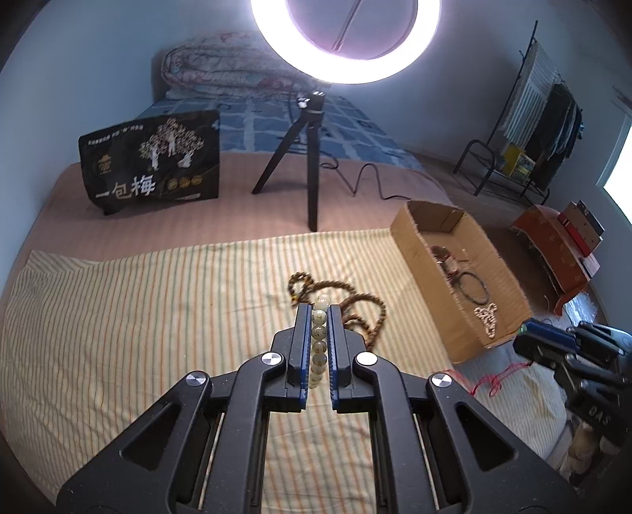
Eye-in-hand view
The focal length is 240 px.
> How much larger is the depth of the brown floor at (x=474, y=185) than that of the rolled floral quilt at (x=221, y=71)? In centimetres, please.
about 85.3 centimetres
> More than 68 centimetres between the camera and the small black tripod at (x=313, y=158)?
no
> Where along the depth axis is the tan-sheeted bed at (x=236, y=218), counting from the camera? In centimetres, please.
about 35.3 centimetres
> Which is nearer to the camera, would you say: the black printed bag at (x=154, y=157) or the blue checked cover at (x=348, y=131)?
the black printed bag
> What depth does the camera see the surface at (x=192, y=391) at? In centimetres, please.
about 5.9 centimetres
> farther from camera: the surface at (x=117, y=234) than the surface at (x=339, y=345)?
yes
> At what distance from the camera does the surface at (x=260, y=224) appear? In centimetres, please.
about 35.5 centimetres
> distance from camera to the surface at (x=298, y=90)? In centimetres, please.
about 91.9 centimetres
